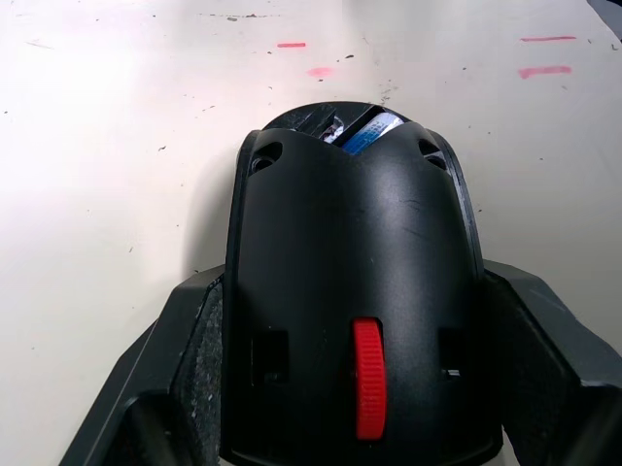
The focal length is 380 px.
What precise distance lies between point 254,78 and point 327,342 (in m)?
0.119

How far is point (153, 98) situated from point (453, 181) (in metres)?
0.117

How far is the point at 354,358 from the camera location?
0.071m

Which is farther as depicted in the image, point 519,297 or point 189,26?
point 189,26

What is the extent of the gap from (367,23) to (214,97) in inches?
3.10

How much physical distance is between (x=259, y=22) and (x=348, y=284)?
145 mm

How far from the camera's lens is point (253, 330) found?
0.247ft

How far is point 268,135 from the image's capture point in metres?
0.104

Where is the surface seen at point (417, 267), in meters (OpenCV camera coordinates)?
(0.022, 0.008, 0.081)

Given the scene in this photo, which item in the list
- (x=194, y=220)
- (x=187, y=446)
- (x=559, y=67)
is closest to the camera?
(x=187, y=446)

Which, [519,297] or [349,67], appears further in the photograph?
[349,67]

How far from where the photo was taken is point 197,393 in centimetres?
6.2

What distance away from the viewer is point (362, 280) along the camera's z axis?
0.079 meters

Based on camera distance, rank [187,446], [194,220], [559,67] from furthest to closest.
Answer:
[559,67]
[194,220]
[187,446]

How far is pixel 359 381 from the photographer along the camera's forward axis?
67mm

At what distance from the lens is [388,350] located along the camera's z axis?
7.2 cm

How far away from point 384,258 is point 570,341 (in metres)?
0.035

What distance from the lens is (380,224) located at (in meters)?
0.085

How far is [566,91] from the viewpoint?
0.149 metres

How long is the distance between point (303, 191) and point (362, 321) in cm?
3.3

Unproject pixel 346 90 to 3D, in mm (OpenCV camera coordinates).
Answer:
(13, -55, 150)

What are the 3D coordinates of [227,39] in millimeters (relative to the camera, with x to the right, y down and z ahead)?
(-37, -84, 167)

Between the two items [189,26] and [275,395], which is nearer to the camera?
[275,395]
